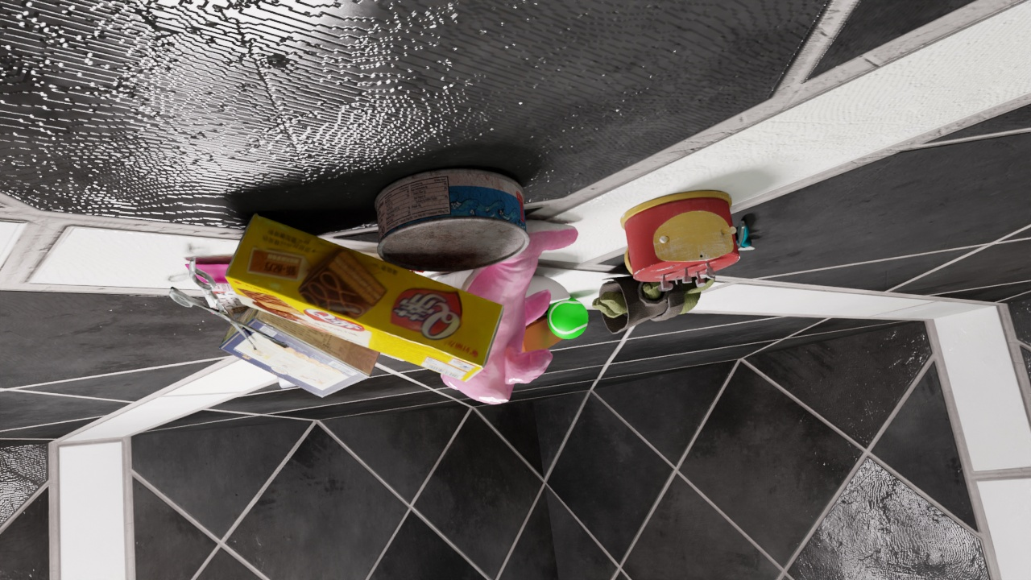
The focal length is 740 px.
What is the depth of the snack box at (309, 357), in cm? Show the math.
Opposite edges: (228, 330), (365, 379)
True size ~ 17.0 cm
Size in the image = sqrt((365 - 228)**2 + (379 - 330)**2) = 145 px
Distance from the camera = focal length * true size / size in the image = 740 * 17.0 / 145 = 86.8 cm
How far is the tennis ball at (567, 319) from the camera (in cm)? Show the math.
Opposite edges: (546, 318), (588, 318)
True size ~ 6.7 cm
Size in the image = 588 - 546 = 42 px
Distance from the camera = focal length * true size / size in the image = 740 * 6.7 / 42 = 118.0 cm
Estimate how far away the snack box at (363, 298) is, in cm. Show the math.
Opposite edges: (234, 254), (491, 346)
True size ~ 24.8 cm
Size in the image = sqrt((491 - 234)**2 + (346 - 254)**2) = 273 px
Distance from the camera = focal length * true size / size in the image = 740 * 24.8 / 273 = 67.2 cm
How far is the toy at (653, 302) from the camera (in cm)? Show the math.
Opposite edges: (598, 310), (713, 280)
True size ~ 16.7 cm
Size in the image = sqrt((713 - 598)**2 + (310 - 280)**2) = 119 px
Distance from the camera = focal length * true size / size in the image = 740 * 16.7 / 119 = 103.8 cm
